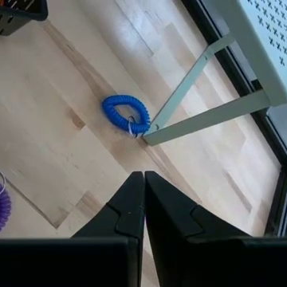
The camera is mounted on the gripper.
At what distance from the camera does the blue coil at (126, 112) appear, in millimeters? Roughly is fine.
Maybe 285 mm.
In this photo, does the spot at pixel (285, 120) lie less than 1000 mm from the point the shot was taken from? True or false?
false
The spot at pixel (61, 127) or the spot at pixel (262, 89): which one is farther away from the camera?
Probably the spot at pixel (61, 127).
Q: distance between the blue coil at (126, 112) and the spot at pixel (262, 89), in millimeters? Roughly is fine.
About 140 mm, straight-line.
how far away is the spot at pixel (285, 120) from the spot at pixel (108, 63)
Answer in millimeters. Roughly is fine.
roughly 3004 mm
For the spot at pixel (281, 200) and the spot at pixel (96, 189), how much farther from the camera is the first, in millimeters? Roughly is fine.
Depth difference is 223 mm.
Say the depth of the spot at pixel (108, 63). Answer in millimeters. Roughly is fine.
I'd estimate 285 mm.
